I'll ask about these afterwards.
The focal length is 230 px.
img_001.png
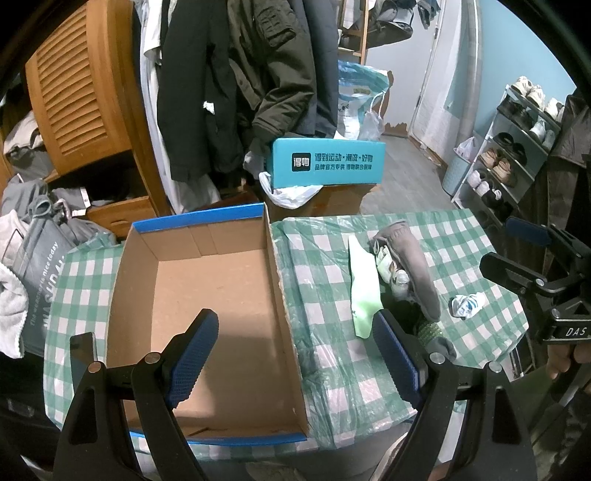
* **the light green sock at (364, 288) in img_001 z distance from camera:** 37.9 cm.
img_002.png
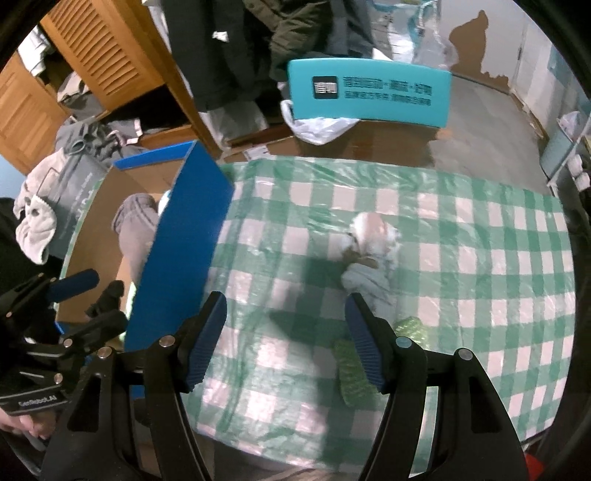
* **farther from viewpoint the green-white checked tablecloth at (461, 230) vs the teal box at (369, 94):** The teal box.
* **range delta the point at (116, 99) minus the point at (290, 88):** 18.6 cm.
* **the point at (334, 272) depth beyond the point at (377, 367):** 20.1 cm.
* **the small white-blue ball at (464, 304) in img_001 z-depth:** 33.8 cm.
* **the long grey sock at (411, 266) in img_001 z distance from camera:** 34.7 cm.
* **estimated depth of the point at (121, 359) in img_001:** 20.4 cm.
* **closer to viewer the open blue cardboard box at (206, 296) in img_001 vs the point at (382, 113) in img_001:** The open blue cardboard box at (206, 296) in img_001.
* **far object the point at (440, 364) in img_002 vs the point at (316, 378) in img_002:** The point at (316, 378) in img_002.
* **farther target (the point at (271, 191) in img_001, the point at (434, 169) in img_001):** The point at (434, 169) in img_001.
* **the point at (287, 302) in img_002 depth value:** 26.1 cm.
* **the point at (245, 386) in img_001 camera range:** 27.6 cm.
